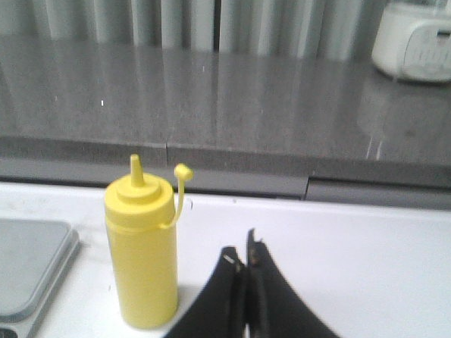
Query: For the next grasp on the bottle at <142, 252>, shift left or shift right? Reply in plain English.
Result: The bottle at <142, 252> lies to the gripper's left.
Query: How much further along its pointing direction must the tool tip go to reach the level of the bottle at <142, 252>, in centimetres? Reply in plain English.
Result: To be level with the bottle at <142, 252>, the gripper must still advance 18.8 centimetres.
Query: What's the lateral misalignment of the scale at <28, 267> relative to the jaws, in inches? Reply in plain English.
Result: To line the gripper up with the scale at <28, 267>, it needs to move 9.2 inches left.
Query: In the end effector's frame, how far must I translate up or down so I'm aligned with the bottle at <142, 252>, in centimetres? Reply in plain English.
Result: The TCP, moving up or down in the gripper frame to center on the bottle at <142, 252>, needs to go 11.4 centimetres down.
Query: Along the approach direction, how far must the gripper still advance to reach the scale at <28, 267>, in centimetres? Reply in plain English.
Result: Along where the gripper points, the separation between its tips and the scale at <28, 267> is 24.8 centimetres.
